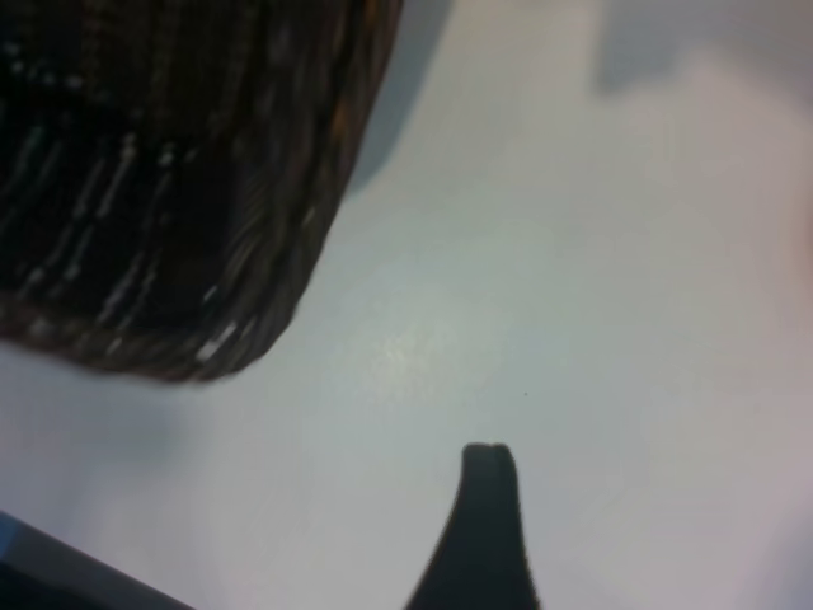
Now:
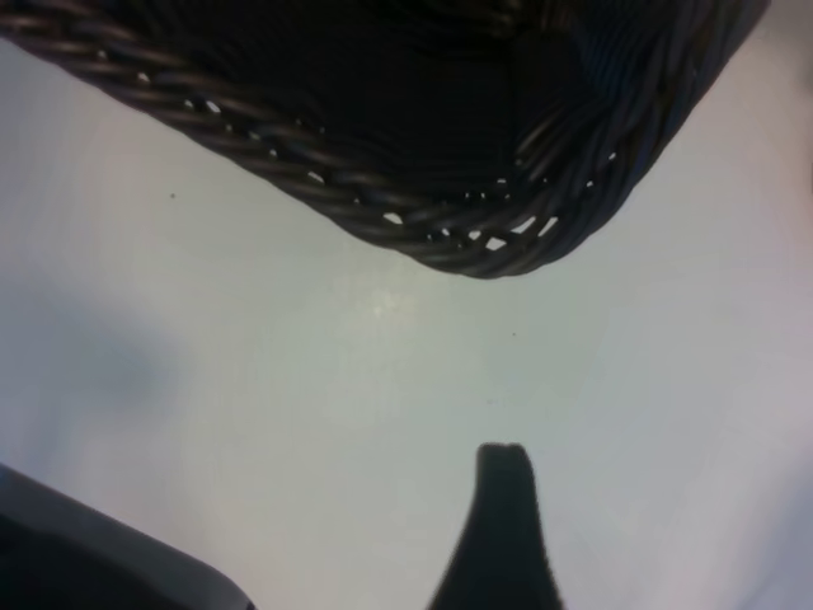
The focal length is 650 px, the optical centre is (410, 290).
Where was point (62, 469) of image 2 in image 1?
[82, 526]
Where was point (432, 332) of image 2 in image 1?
[445, 391]
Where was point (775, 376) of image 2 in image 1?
[785, 437]
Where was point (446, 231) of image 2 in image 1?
moved
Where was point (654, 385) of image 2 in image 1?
[666, 445]
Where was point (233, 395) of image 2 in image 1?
[250, 454]
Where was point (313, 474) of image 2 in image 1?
[327, 533]
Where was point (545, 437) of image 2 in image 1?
[558, 497]
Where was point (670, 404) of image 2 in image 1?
[681, 465]
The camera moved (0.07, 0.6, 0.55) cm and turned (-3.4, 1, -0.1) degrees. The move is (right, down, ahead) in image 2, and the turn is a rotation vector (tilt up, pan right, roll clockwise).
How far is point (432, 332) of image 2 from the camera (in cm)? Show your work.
Match in image 1: (445, 391)
Lens distortion: small
With the camera's turn undone = (445, 391) rotated by (3.4, -1, 0.1) degrees = (433, 352)
Shift in y = 352 - 332 = 20 px
Pixels from centre = 352 - 290 = 62 px
Depth = (focal length * move down - pixels from centre * move ahead) / shift = (650 * 0.6 - 62 * 0.55) / 20 = (390 - 34.1) / 20 = 355.9 / 20 = 17.8 cm
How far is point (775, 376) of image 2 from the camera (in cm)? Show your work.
Match in image 1: (785, 437)
Lens distortion: small
With the camera's turn undone = (785, 437) rotated by (3.4, -1, 0.1) degrees = (766, 396)
Shift in y = 396 - 376 = 20 px
Pixels from centre = 396 - 290 = 106 px
Depth = (focal length * move down - pixels from centre * move ahead) / shift = (650 * 0.6 - 106 * 0.55) / 20 = (390 - 58.3) / 20 = 331.7 / 20 = 16.6 cm
